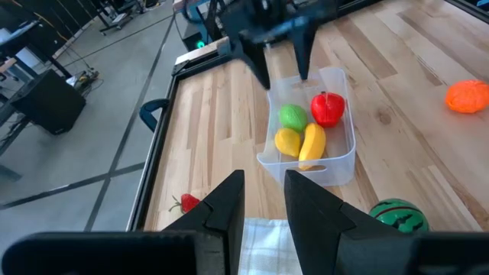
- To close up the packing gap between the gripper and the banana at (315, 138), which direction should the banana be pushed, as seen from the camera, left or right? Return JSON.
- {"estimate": "left"}
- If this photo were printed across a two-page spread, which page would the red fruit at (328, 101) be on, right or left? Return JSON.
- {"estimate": "right"}
